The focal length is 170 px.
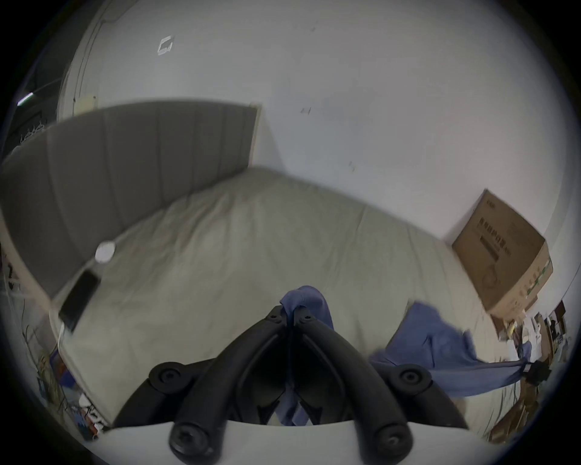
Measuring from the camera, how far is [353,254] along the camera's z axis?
0.49m

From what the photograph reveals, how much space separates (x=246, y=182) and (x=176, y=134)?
375 millimetres

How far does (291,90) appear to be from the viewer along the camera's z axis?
2.394 feet

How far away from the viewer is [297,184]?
2.751 feet

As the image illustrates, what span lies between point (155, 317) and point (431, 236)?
1290mm

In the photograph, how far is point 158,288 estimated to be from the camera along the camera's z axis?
0.26 m

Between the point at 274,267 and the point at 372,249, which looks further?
the point at 372,249

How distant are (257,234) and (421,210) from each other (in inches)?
39.15

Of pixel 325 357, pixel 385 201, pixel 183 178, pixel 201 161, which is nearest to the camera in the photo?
pixel 325 357

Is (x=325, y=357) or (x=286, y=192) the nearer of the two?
(x=325, y=357)

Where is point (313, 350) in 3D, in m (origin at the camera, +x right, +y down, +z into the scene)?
(0.010, 0.054, 0.067)

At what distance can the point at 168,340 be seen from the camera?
0.19 meters

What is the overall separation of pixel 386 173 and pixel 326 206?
0.46 metres

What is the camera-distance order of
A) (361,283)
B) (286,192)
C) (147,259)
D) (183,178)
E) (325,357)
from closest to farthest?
(325,357) < (147,259) < (361,283) < (183,178) < (286,192)

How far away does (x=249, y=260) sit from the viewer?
38.0cm

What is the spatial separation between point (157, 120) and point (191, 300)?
46.3 cm

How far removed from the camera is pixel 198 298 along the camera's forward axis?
0.27 metres

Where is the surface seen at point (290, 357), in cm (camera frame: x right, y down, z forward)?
(0.0, 7.2, 8.3)

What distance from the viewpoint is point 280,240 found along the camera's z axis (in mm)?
464

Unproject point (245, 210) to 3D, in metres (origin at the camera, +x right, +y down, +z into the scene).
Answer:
(-0.144, -0.072, 0.537)

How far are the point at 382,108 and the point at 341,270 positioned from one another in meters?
0.84

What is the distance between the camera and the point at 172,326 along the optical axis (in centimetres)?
21.5

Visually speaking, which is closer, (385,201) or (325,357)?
(325,357)
